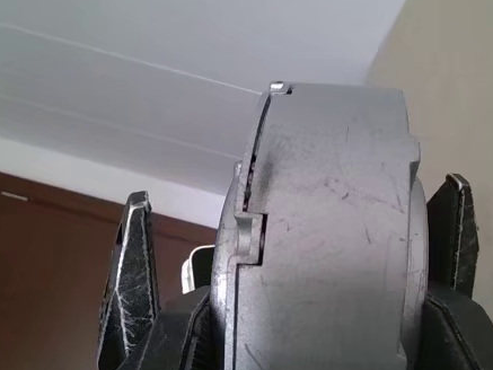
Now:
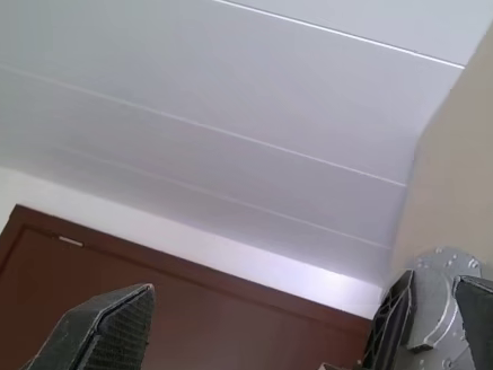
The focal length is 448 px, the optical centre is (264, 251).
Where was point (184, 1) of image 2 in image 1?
out of view
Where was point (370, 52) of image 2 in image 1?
out of view
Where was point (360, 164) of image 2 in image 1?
hidden
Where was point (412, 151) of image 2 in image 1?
[363, 82]
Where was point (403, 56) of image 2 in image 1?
out of view
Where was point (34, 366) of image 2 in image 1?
on the gripper
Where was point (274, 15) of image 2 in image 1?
out of view
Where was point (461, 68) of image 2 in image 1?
out of view
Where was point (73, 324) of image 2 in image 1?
on the gripper
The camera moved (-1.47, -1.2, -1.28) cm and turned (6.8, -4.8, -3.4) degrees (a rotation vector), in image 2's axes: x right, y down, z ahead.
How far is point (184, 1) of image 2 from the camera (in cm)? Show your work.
Same point in image 1: out of view, so can't triangulate
Estimated depth ≈ 73.0 cm
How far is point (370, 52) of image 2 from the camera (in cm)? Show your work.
Same point in image 1: out of view, so can't triangulate
Estimated depth ≈ 71.3 cm
